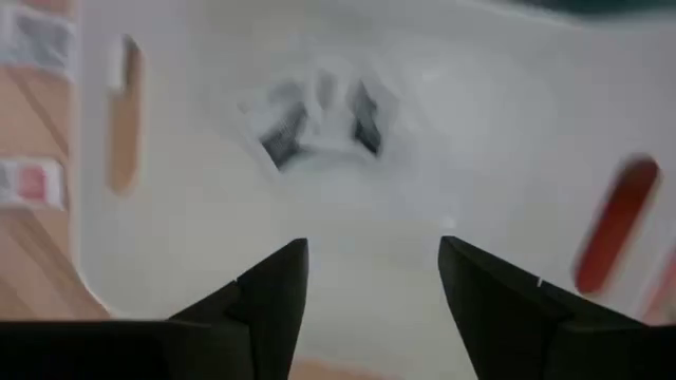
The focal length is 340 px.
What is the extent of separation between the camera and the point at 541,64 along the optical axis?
16.7cm

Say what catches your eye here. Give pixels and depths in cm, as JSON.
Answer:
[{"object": "small white packet", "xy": [316, 119], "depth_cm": 17.0}]

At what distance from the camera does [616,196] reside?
0.18m

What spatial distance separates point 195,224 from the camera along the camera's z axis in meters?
0.20

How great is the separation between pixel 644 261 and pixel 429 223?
0.12 meters

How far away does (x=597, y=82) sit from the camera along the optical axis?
168 millimetres

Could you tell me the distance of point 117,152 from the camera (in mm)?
190

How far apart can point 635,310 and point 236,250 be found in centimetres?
23.6

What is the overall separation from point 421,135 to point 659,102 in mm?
118

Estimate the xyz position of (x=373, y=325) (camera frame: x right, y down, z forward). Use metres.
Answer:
(0.021, 0.084, 0.211)

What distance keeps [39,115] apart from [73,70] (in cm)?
3.4

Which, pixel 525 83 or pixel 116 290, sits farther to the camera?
pixel 116 290

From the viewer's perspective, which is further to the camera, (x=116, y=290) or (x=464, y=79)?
(x=116, y=290)

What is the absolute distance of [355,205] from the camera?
0.620 ft

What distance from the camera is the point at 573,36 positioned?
0.535 feet

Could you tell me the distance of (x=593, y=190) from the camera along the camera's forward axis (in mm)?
182

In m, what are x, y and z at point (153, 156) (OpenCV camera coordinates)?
(-0.103, -0.019, 0.189)
